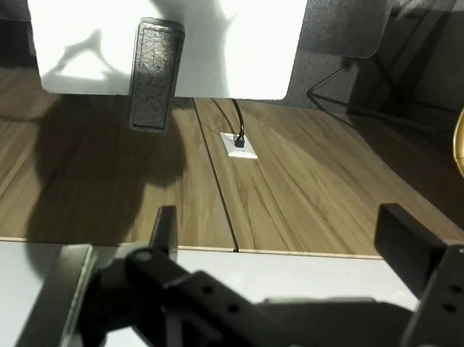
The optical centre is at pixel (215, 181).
Prompt: What is the position of the plugged wall socket in centimetres, measured from the camera along the axes x forward, y left, z up?
Response: (101.3, -7.2, 9.5)

